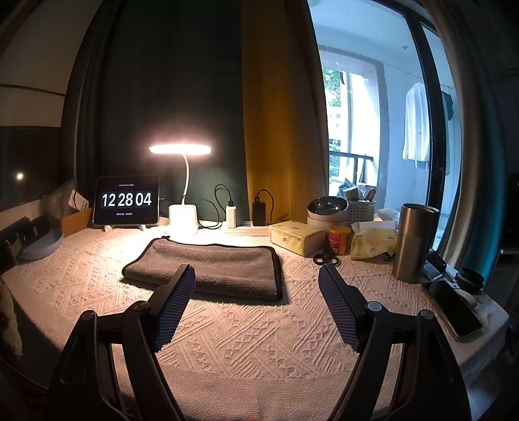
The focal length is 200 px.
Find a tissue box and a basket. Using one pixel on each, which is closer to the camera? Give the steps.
Tissue box: pixel (298, 237), depth: about 46.0 cm
Basket: pixel (361, 211), depth: about 54.1 cm
Comparison: 46.0 < 54.1
Answer: tissue box
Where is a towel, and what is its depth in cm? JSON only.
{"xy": [244, 272], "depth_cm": 36.7}
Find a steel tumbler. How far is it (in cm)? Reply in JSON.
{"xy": [418, 220], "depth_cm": 28.1}
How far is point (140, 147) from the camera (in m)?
0.613
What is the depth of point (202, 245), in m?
0.477
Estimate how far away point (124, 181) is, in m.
0.592
